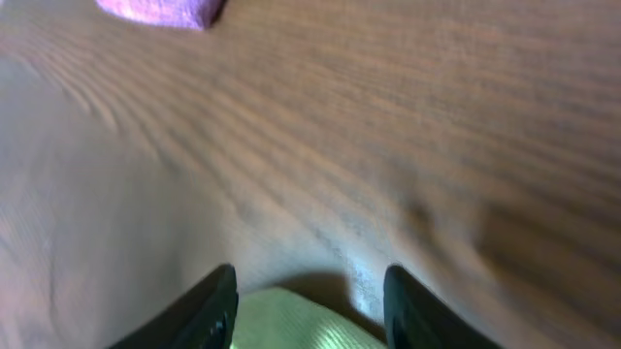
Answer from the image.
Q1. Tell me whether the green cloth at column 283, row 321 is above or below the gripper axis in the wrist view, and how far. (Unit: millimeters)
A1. down: 43 mm

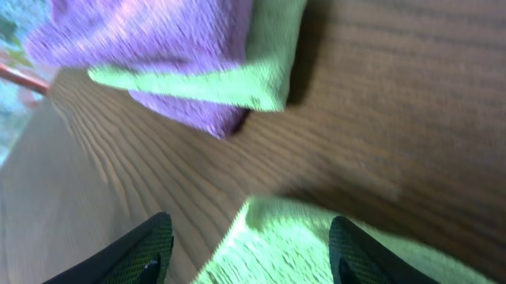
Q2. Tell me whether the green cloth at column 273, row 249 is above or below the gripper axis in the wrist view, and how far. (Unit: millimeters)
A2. down: 37 mm

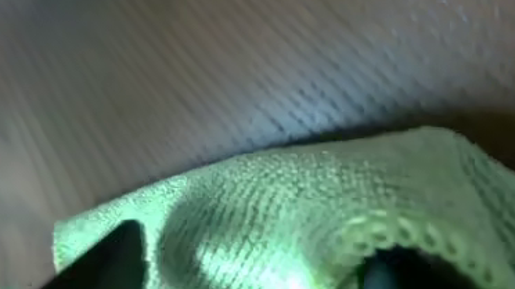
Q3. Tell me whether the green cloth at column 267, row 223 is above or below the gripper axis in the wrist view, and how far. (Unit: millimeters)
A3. up: 5 mm

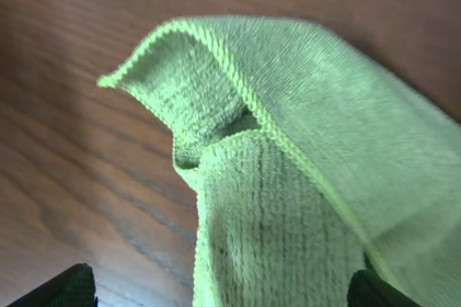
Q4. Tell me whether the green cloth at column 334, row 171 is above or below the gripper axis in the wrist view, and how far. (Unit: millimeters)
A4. up: 15 mm

